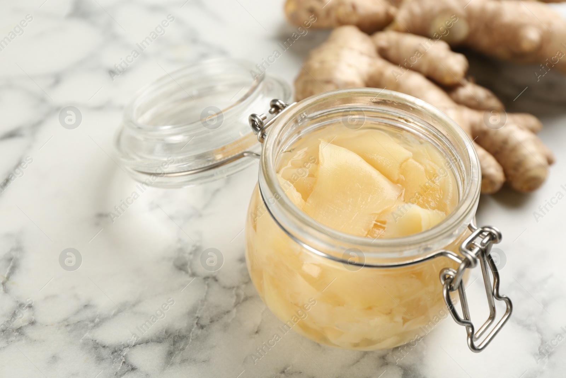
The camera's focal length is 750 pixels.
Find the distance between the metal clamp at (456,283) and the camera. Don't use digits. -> Twenty-seven centimetres
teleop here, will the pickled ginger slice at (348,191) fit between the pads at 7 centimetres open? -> Yes
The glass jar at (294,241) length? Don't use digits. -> Seventeen centimetres
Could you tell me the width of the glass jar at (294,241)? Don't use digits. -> Nine centimetres
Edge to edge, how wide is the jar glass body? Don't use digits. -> Ten centimetres
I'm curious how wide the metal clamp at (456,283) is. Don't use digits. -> Two centimetres
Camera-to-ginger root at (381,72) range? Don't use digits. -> Forty-one centimetres
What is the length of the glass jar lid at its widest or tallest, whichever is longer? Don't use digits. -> Nine centimetres
